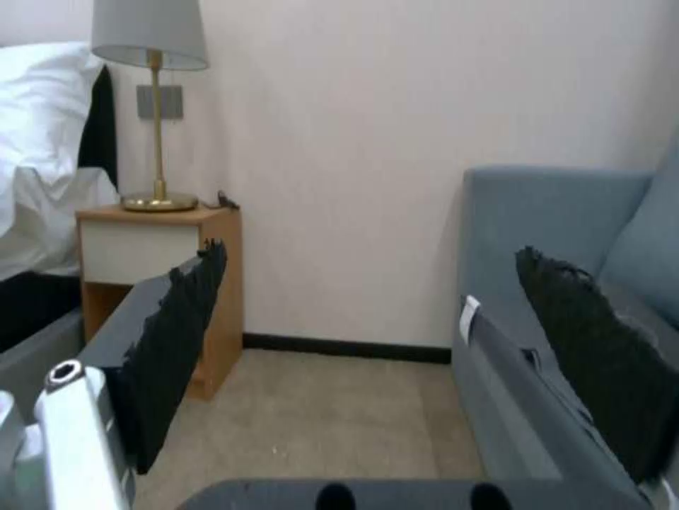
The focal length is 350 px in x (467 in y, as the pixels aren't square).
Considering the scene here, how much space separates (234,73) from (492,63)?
36.29 inches

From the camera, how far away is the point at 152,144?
1.32 m

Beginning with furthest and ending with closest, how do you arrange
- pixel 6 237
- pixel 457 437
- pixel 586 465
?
1. pixel 457 437
2. pixel 6 237
3. pixel 586 465

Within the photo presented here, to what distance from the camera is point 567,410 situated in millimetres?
523

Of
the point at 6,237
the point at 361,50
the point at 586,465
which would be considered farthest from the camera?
the point at 361,50

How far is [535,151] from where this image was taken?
3.976 feet

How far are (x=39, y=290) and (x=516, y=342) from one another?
1.25 metres

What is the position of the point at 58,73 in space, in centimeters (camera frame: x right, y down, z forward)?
(-94.5, -46.0, 114.8)

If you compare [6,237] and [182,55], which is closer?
[6,237]

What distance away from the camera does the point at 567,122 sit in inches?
46.75

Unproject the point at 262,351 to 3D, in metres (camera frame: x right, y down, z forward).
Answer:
(-0.307, 0.285, 1.366)

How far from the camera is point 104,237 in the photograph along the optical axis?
102.1cm

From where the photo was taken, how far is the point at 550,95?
1180 mm

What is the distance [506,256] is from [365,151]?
0.55 m

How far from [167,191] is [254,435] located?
81.2 centimetres

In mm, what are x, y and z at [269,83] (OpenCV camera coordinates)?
(-257, -476, 1259)

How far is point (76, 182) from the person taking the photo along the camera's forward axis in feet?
3.67

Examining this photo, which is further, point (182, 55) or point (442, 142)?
point (442, 142)

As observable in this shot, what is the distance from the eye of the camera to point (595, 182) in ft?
3.43

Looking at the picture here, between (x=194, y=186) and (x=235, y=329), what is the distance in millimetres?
446

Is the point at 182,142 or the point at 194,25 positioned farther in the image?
the point at 182,142

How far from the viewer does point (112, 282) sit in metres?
1.04

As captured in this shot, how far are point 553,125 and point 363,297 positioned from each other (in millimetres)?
812
